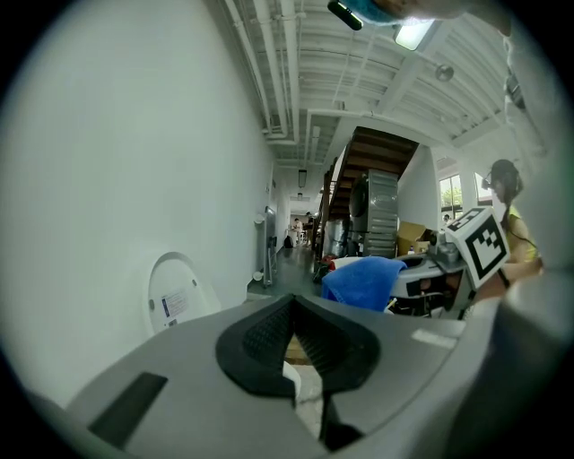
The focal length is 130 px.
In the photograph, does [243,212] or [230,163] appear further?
[243,212]

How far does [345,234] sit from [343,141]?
1686mm

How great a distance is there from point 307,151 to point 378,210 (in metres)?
1.666

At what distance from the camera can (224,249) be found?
1.072 metres

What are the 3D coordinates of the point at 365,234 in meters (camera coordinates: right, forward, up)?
(0.991, 1.613, -0.061)

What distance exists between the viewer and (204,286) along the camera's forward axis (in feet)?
2.147

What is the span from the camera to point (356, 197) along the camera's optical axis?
1894 mm

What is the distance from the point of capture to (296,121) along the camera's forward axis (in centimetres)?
150.8

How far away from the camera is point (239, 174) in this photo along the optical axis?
4.000 feet

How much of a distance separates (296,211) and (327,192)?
108.7 centimetres

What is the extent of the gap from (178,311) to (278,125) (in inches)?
93.19

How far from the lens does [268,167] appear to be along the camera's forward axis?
90.05 inches

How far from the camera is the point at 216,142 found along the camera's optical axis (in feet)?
2.573

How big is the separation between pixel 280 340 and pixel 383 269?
0.137 m

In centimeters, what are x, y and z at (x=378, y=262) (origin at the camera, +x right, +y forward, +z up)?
(11.6, 15.3, -4.2)

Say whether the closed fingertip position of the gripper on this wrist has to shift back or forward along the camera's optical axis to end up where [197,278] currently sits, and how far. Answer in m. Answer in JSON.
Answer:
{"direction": "forward", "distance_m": 0.525}

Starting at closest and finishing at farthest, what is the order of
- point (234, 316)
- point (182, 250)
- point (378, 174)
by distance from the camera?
point (234, 316)
point (182, 250)
point (378, 174)

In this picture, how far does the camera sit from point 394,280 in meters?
0.126

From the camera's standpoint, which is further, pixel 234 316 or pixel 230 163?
pixel 230 163

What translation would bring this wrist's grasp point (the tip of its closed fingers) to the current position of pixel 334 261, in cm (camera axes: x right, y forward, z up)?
(45.0, 117.2, -26.0)

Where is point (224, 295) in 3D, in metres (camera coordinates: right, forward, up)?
(-0.569, 1.075, -0.587)

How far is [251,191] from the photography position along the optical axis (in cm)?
161.4

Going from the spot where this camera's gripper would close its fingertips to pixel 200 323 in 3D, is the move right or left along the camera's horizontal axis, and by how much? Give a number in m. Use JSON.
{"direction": "left", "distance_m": 0.057}

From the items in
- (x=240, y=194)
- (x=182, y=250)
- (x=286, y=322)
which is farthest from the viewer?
(x=240, y=194)

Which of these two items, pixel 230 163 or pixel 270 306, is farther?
pixel 230 163

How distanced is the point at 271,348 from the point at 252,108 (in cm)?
193.0

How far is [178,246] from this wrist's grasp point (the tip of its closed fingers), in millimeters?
739
